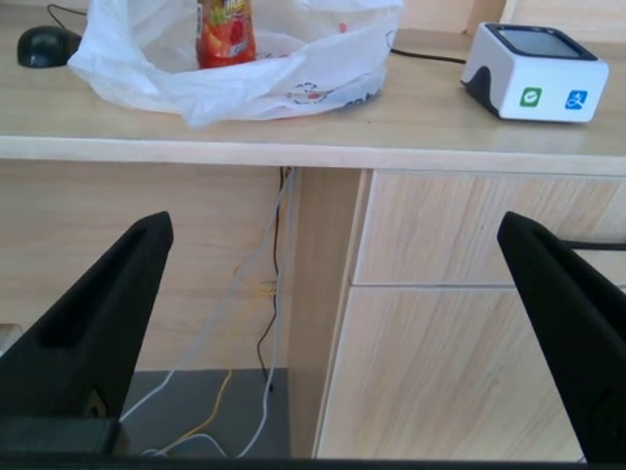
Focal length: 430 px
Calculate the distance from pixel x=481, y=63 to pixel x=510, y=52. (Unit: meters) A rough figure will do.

about 0.05 meters

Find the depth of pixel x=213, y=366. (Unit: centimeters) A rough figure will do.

about 125 centimeters

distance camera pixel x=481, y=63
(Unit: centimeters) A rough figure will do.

about 46 centimeters

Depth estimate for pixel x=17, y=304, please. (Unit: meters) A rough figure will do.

about 1.09 meters

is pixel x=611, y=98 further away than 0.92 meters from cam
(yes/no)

no

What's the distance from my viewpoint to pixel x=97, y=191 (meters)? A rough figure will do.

about 0.90 meters

